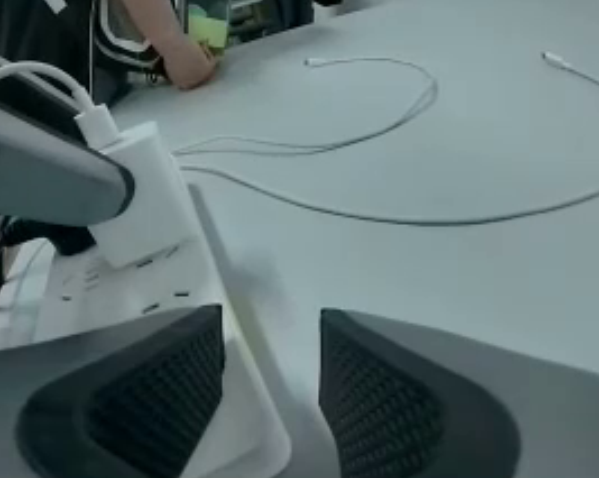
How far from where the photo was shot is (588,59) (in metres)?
0.271

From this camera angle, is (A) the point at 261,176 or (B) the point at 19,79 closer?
(B) the point at 19,79

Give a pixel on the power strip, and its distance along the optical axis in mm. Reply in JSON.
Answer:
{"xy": [149, 277], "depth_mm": 147}

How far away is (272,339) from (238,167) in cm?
16.0

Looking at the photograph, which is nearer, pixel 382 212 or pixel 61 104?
pixel 61 104

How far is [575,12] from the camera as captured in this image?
40.6 centimetres

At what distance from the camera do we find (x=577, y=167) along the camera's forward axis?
0.575 ft

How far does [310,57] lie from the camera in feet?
1.602

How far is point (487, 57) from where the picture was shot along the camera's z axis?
33.1cm

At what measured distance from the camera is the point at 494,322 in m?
0.131

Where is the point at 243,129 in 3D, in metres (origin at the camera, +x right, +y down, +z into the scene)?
(-0.057, -0.110, 0.324)

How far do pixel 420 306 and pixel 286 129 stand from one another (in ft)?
0.705

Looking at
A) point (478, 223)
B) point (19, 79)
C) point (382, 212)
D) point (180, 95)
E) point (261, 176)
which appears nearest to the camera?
point (19, 79)

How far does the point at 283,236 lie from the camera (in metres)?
0.196

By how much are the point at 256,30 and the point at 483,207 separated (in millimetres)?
1453

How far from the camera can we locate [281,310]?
0.526 feet

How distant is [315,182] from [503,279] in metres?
0.131

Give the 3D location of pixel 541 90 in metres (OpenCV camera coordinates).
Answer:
(0.223, -0.120, 0.248)
